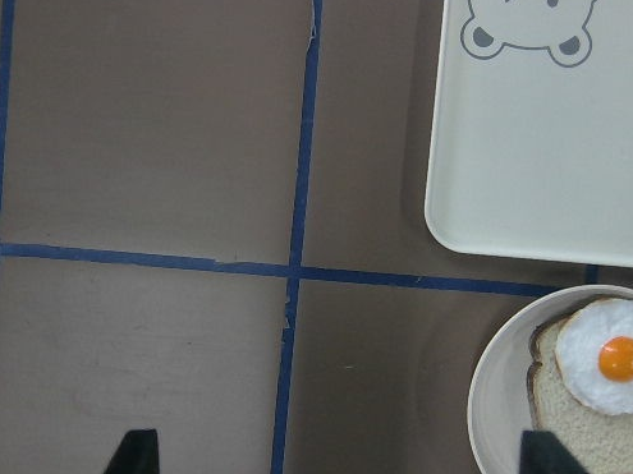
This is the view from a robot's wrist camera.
<question>Relative to my gripper, is the plate at 496,403 on the left or the right?
[1] left
[2] right</question>
<answer>[2] right</answer>
<question>Please report the distance between the lens and the plate at 496,403.
[1] 296 mm
[2] 477 mm
[3] 767 mm
[4] 1234 mm</question>
<answer>[2] 477 mm</answer>
